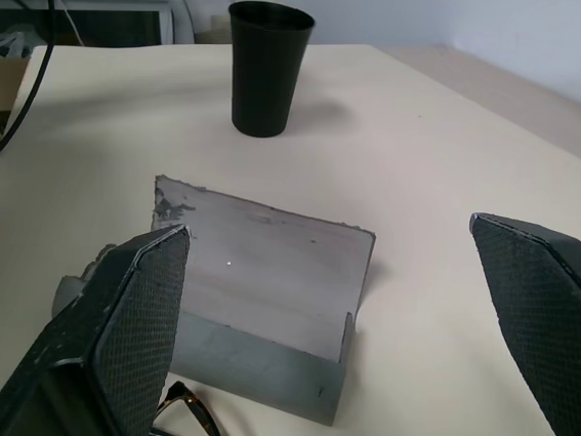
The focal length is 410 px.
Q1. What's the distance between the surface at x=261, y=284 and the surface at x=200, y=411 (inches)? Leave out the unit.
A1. 3.4

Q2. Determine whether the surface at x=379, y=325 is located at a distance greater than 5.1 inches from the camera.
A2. Yes.

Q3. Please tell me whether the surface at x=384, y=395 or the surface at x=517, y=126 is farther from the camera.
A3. surface at x=517, y=126

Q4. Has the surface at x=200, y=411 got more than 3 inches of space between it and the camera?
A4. Yes.

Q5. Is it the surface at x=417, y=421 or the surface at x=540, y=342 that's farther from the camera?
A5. surface at x=417, y=421

